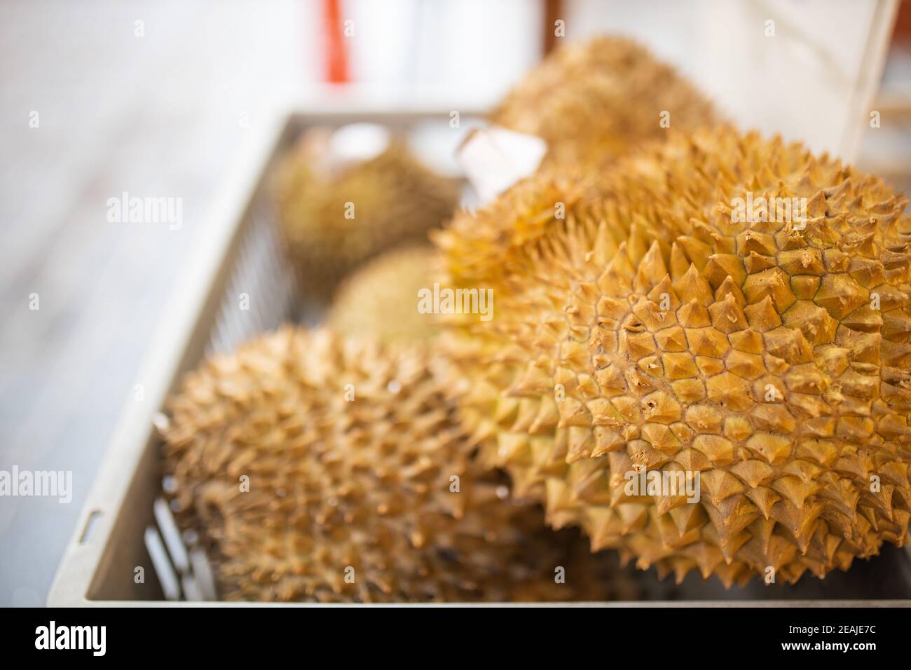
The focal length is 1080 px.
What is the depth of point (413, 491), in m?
0.613
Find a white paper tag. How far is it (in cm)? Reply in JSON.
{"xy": [498, 158], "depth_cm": 65.0}
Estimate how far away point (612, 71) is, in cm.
78.8
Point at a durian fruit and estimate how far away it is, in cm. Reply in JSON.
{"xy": [356, 481], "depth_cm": 61.0}
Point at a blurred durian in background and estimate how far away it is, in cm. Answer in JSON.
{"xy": [601, 102], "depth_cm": 76.0}
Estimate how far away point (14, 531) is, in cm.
77.6
